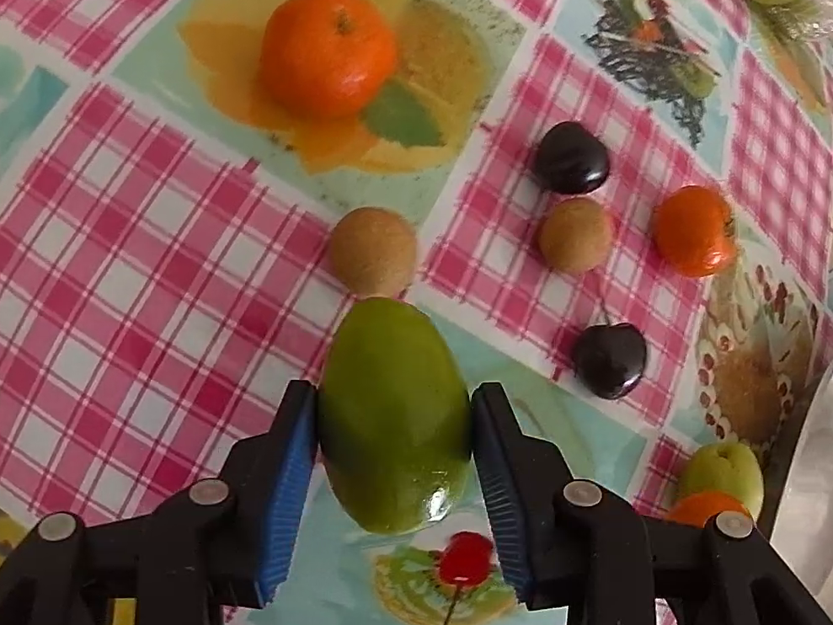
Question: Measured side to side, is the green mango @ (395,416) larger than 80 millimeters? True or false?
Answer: false

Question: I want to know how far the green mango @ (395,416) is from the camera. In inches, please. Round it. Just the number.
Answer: 4

